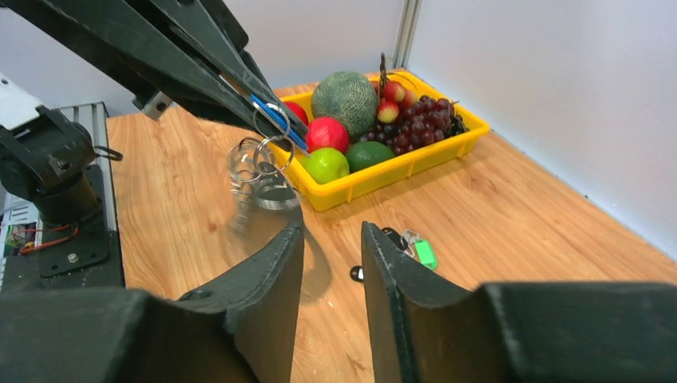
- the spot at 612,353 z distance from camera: 3.0 centimeters
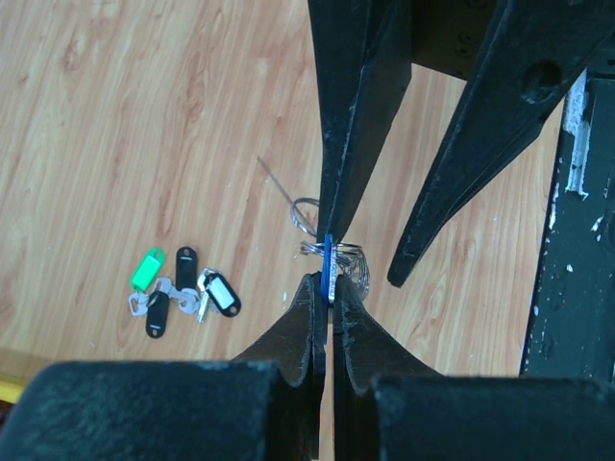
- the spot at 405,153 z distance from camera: 38.3 centimeters
